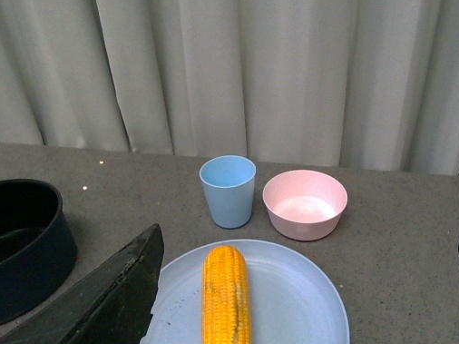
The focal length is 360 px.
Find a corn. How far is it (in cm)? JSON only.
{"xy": [226, 324], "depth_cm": 33.2}
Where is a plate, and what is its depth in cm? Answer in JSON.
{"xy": [298, 315], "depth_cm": 39.1}
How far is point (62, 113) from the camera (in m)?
0.68
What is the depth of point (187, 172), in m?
0.64
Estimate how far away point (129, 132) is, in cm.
67.2
